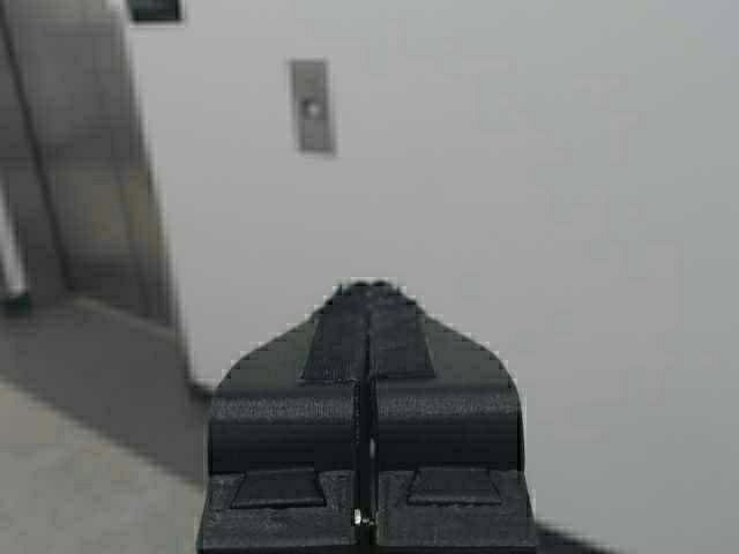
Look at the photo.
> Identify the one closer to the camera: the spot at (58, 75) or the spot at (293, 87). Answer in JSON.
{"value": "spot at (293, 87)"}
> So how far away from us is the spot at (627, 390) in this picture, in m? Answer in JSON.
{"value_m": 1.36}
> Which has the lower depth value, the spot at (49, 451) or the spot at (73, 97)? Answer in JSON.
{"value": "spot at (49, 451)"}
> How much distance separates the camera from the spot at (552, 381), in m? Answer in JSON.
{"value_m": 1.45}
